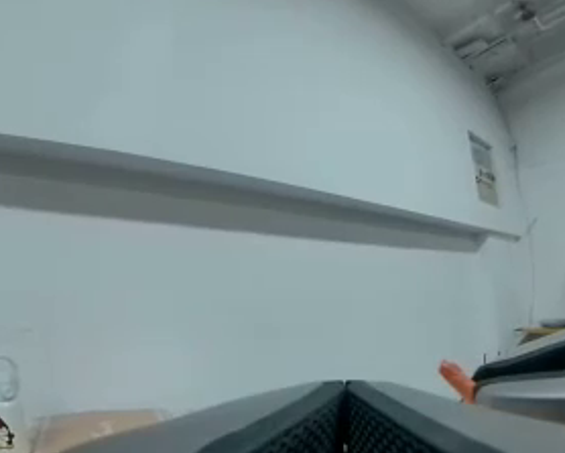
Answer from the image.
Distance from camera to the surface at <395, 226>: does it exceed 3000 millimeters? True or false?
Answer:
False
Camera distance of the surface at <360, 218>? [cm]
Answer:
131.2 centimeters
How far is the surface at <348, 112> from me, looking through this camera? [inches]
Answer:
47.7 inches
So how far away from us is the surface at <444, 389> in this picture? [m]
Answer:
1.399 meters
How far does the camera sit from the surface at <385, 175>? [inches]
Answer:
49.4 inches
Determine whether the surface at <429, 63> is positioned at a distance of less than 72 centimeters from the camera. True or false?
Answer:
False
